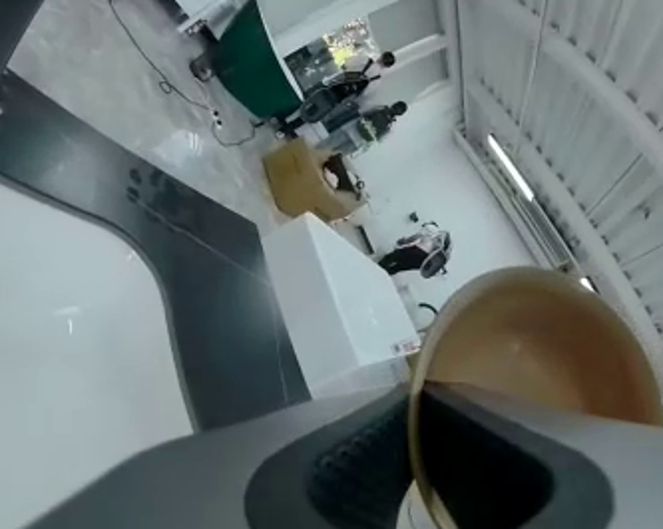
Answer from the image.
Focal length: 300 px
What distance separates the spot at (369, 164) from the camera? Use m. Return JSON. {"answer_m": 4.616}
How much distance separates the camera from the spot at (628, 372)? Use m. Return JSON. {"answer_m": 0.096}
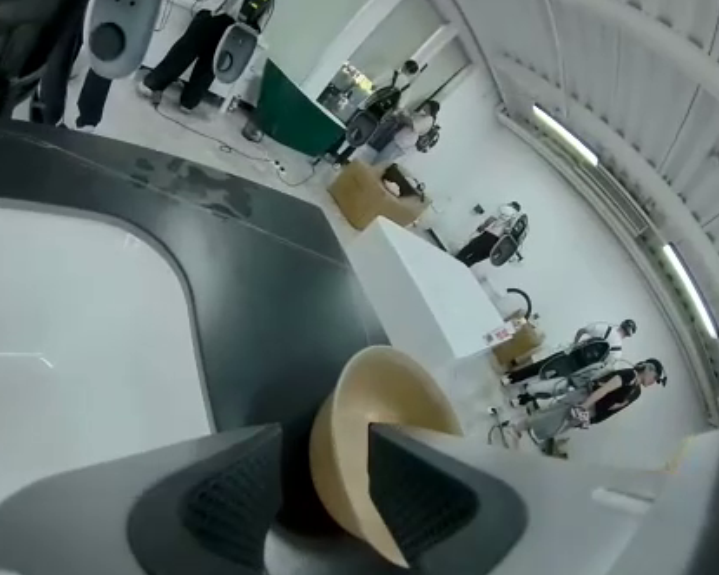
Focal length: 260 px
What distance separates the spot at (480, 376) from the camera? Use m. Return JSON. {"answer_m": 2.643}
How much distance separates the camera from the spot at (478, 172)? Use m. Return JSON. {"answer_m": 4.023}
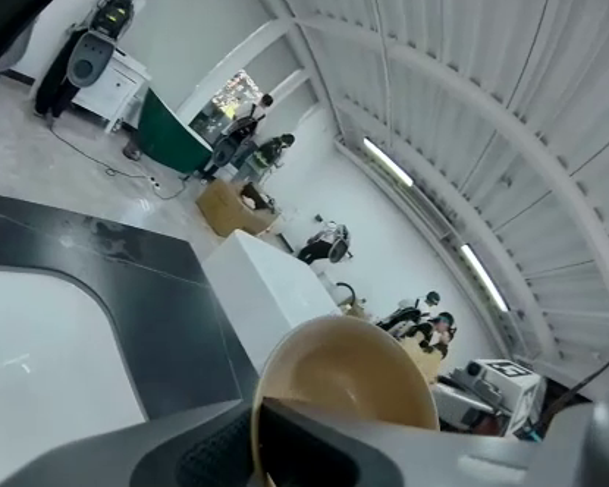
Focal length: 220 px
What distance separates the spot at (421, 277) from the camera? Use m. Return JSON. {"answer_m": 3.861}
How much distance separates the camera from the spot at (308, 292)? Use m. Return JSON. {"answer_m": 1.682}
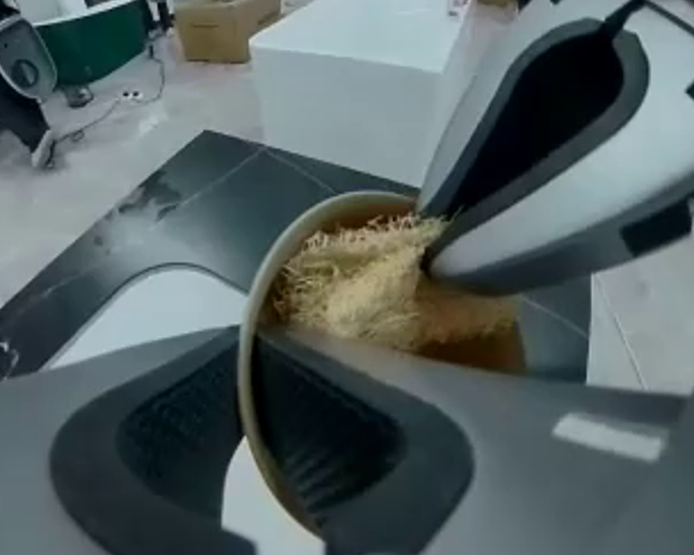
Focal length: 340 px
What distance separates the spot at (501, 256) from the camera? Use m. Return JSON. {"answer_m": 0.095}
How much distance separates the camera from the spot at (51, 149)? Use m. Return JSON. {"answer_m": 1.440}
